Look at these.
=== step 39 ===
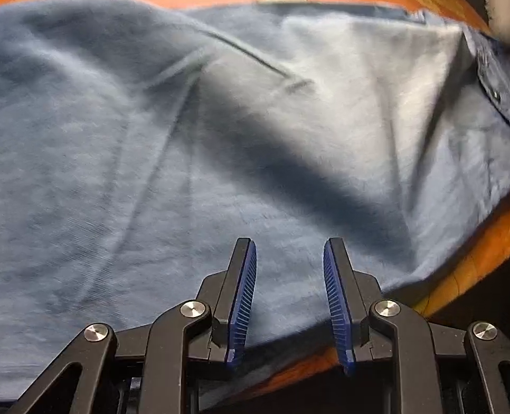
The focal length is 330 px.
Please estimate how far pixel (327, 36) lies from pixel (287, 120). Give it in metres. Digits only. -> 0.099
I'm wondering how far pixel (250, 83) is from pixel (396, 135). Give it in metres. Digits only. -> 0.102
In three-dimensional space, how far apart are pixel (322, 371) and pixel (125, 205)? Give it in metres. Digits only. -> 0.118
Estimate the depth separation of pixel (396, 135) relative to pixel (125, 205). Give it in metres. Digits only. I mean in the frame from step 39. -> 0.064
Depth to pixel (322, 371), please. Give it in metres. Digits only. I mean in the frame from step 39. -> 0.142
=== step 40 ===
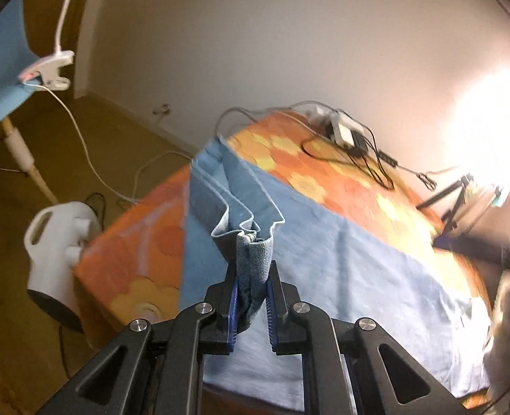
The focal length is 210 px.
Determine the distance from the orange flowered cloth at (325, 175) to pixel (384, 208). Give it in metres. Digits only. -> 0.136
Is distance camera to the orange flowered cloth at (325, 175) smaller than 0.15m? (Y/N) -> N
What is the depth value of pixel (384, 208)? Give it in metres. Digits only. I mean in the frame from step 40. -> 0.357
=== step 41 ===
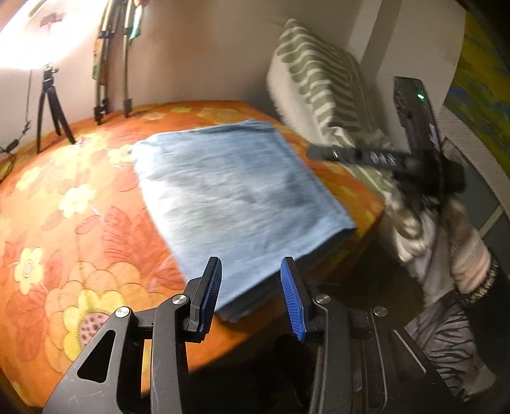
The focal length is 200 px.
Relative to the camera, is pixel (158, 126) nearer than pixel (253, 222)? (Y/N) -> N
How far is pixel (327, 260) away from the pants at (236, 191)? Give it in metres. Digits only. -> 0.142
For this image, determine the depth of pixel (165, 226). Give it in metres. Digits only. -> 0.176
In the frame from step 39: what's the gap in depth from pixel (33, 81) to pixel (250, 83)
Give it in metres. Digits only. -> 0.048
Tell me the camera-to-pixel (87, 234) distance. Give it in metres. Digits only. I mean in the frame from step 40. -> 0.257
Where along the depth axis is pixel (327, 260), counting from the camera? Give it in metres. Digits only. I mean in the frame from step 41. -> 0.232
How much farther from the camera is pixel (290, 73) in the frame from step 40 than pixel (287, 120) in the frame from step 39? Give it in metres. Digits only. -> 0.319
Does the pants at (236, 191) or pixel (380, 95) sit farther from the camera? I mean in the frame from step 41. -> pixel (380, 95)
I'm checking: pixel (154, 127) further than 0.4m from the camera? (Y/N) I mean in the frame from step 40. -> Y
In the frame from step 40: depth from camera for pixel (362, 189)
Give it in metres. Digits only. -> 0.369
